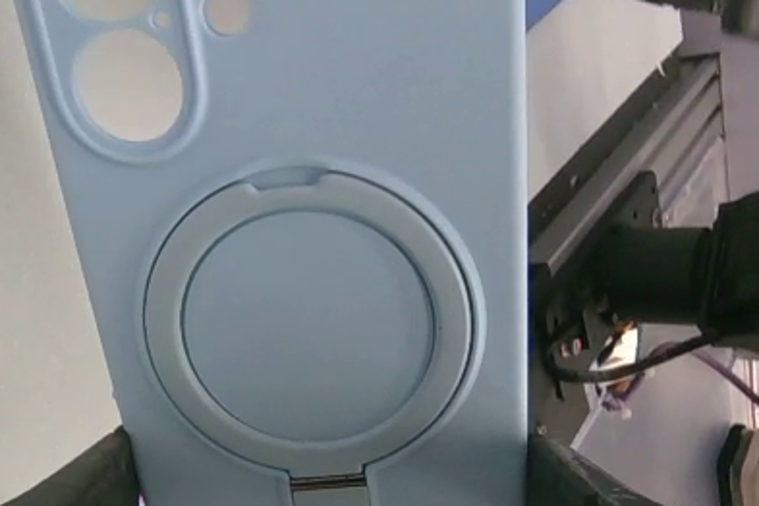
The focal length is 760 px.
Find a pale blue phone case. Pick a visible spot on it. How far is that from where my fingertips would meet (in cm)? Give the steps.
Where the fingertips would meet: at (333, 451), depth ≈ 14.9 cm
Pale blue phone case: at (296, 259), depth ≈ 12.2 cm
Forward = object depth - fingertip depth = 12.2 - 14.9 = -2.7 cm
Right of the fingertips ≈ -0.6 cm
Down from the fingertips ≈ -3.4 cm
Total distance = sqrt(forward^2 + right^2 + down^2) = sqrt((-2.7)^2 + (-0.6)^2 + (-3.4)^2) = 4.4 cm
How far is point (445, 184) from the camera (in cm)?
11.8
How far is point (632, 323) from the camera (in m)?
0.51
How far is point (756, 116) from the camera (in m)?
0.69
